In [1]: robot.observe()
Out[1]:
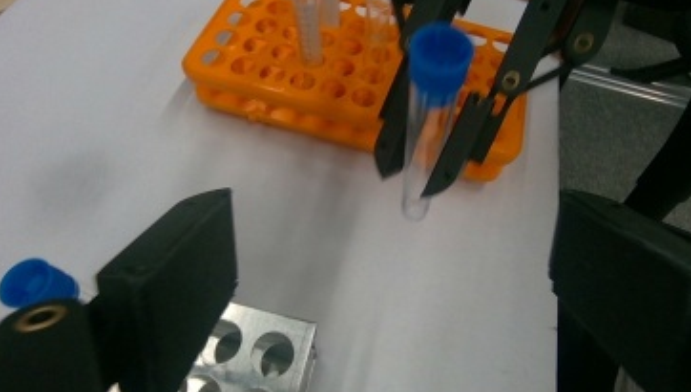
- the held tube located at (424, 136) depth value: 13 centimeters
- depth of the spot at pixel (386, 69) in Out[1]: 30 centimeters
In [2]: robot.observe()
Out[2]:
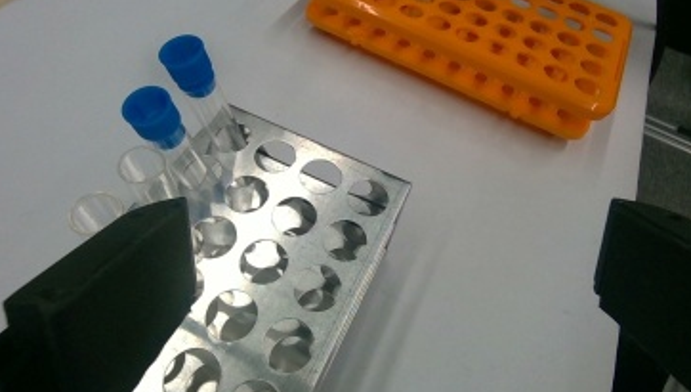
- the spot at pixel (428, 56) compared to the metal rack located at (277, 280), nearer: The metal rack located at (277, 280)
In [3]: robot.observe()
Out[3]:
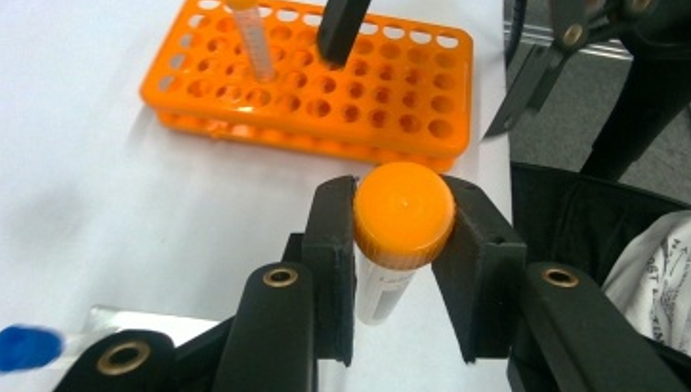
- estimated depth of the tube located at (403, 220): 9 centimeters
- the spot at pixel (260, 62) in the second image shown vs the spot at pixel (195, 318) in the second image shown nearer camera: The spot at pixel (195, 318) in the second image shown
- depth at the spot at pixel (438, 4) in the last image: 42 centimeters
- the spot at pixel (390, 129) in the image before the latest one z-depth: 30 centimeters
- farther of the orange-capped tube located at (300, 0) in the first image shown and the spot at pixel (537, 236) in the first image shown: The spot at pixel (537, 236) in the first image shown
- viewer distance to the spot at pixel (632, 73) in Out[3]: 44 centimeters
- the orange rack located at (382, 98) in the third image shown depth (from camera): 32 centimeters
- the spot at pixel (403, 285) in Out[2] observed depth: 24 centimeters
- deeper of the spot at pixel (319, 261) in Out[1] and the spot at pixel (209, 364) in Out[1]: The spot at pixel (319, 261) in Out[1]
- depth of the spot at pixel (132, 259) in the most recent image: 30 centimeters
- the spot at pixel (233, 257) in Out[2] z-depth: 16 centimeters
